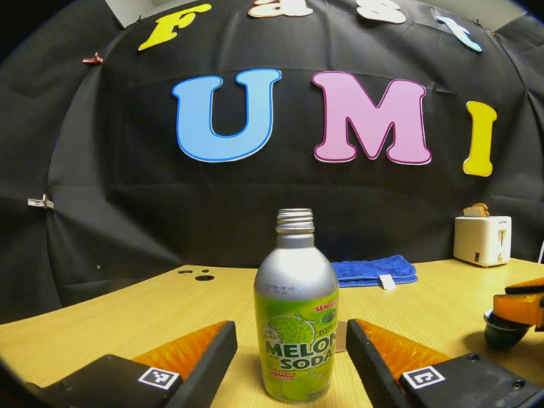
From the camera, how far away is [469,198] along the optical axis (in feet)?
1.805

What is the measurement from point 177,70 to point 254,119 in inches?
13.32

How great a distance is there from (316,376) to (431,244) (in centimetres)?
64.4

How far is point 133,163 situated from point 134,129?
117 mm

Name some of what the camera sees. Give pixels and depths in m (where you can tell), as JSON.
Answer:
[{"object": "green label", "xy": [296, 314], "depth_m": 0.135}, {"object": "dark teacup", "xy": [502, 330]}]

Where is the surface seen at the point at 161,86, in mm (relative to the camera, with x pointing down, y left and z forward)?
(-411, 347, 573)

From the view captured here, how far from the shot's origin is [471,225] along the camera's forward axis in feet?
1.611

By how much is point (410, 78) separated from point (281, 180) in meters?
0.537

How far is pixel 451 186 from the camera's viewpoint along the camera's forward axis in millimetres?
552

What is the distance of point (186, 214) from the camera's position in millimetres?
626

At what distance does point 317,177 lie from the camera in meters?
0.580

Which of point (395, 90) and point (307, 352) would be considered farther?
point (395, 90)

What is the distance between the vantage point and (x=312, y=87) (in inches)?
21.40

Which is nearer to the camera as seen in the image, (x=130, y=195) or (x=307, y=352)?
(x=307, y=352)

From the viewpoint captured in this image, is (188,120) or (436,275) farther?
(188,120)

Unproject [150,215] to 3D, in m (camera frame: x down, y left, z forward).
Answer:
(0.035, 0.365, 0.630)

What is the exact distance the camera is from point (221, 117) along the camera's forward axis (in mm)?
569

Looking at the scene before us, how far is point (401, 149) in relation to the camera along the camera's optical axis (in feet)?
1.756
